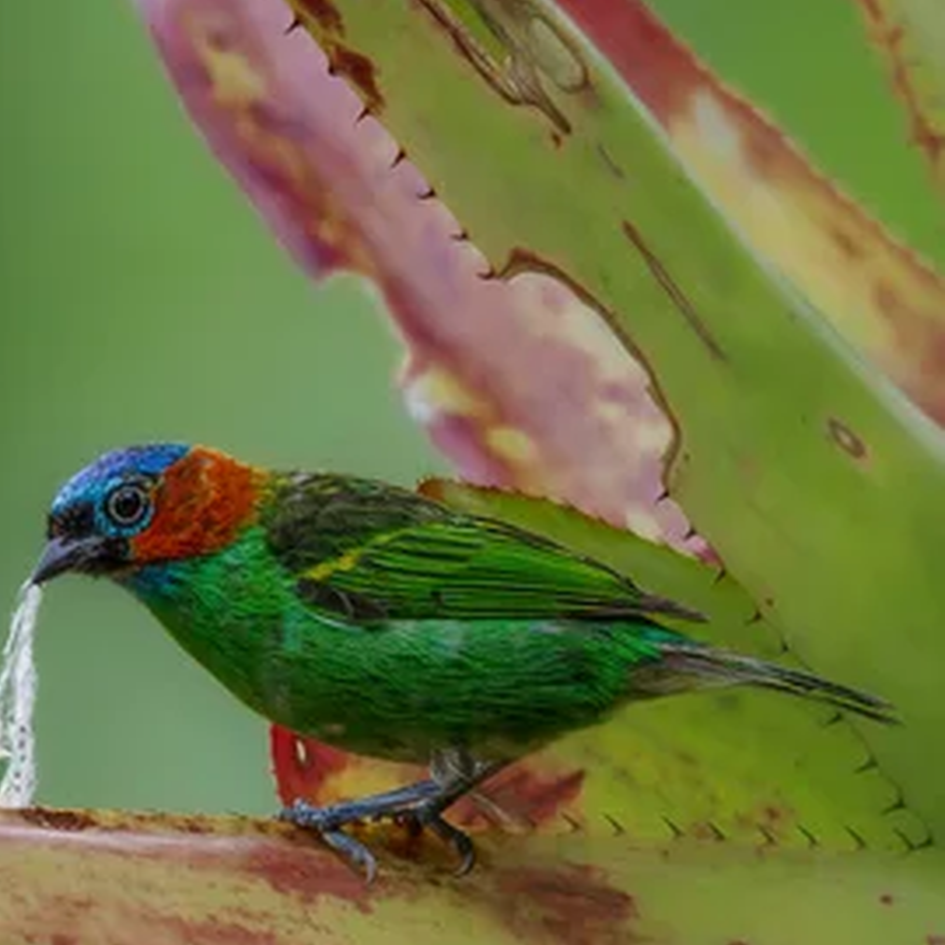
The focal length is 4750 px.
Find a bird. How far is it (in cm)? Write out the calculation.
Pixel: (390, 617)
Endpoints: (54, 526), (894, 715)
Apparent size = sqrt((894 - 54)^2 + (715 - 526)^2) = 861 px
Real size ≈ 12.5 cm
Depth = focal length * real size / apparent size = 4750 * 12.5 / 861 = 69.0 cm
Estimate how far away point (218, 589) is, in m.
0.730
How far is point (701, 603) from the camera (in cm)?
58.7
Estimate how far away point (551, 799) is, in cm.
62.6
